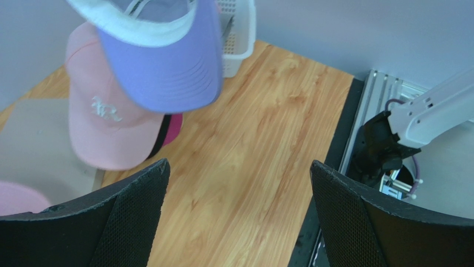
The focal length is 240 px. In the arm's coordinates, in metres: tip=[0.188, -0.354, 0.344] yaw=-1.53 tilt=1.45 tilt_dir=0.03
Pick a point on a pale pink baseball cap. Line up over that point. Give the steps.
Pale pink baseball cap: pixel (114, 128)
Where the gripper would land: (234, 248)
Gap right in the picture ≈ -0.204 m
Gap up in the picture ≈ 0.160 m
Picture right, in the arm's axes = (cos(yaw), sin(yaw)) = (cos(-1.53), sin(-1.53)) = (0.041, -0.999)
Picture up, in the arm's axes = (-sin(yaw), cos(yaw)) = (0.999, 0.041)
Move = gap right * picture right + gap up * picture up = -0.204 * (0.041, -0.999) + 0.160 * (0.999, 0.041) = (0.151, 0.210) m
New position = tip + move = (0.188, -0.354) + (0.151, 0.210) = (0.339, -0.144) m
Distance to move = sqrt(0.151^2 + 0.210^2) = 0.259 m
Lined up already (within 0.02 m)? 0.259 >= 0.02, so no
